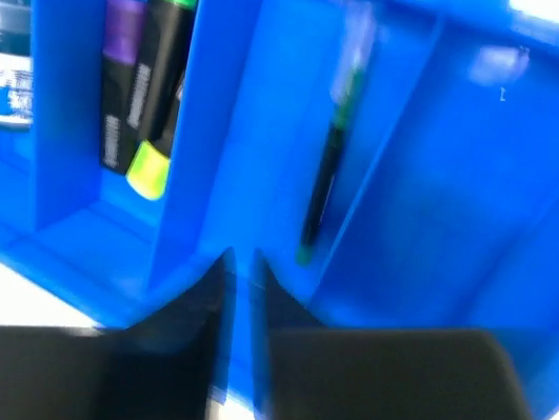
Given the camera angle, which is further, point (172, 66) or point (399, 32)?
point (172, 66)

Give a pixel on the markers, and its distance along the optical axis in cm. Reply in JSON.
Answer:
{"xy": [151, 68], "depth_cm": 20.8}

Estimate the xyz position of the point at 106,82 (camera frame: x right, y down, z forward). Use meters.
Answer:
(-0.098, -0.073, 0.230)

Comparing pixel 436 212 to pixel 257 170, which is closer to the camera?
pixel 436 212

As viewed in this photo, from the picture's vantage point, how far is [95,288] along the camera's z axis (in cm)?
22.0

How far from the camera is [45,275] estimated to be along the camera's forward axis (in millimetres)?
217

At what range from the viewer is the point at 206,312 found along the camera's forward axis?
0.088 metres

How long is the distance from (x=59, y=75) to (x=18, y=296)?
277 mm

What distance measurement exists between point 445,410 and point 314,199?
198 mm

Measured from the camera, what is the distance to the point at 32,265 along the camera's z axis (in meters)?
0.220

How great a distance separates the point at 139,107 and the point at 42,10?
0.061 m

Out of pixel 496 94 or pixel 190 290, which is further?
pixel 496 94

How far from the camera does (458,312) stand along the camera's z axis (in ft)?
0.749

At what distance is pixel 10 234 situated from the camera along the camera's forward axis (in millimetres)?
232

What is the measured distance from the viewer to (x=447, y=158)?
19.9 cm

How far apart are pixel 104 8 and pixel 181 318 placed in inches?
7.77

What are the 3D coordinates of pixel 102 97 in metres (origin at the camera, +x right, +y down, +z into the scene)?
(-0.104, -0.066, 0.237)

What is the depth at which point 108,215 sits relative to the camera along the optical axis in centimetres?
27.5
